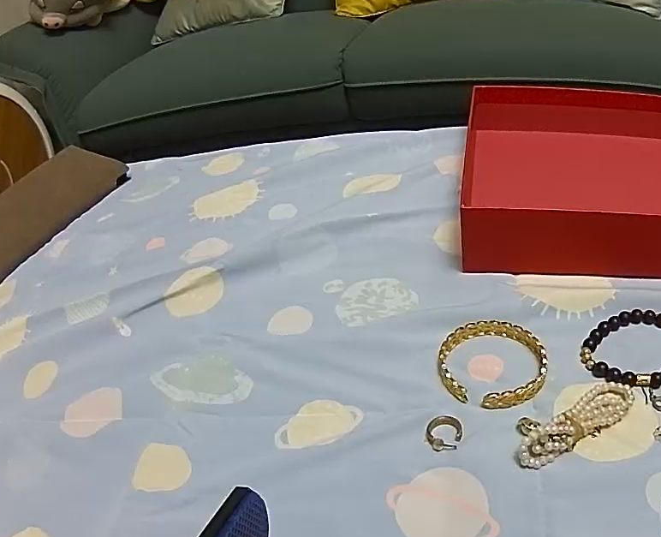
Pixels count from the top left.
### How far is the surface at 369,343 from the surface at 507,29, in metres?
Straight line: 0.877 m.

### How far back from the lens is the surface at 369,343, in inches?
Approximately 11.8 in.

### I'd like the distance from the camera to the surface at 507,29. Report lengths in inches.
I'd say 36.9 in.

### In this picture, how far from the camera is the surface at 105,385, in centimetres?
Somewhere near 31.9 cm.

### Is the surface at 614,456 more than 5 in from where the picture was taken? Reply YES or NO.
YES

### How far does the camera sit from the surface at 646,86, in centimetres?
About 83.0 cm from the camera.

